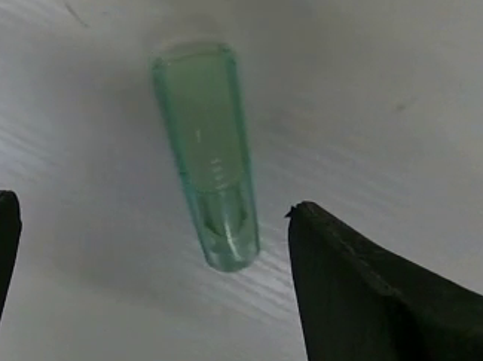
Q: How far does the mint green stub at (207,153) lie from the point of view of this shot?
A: About 19.8 centimetres.
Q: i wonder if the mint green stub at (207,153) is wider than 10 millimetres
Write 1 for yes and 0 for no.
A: 1
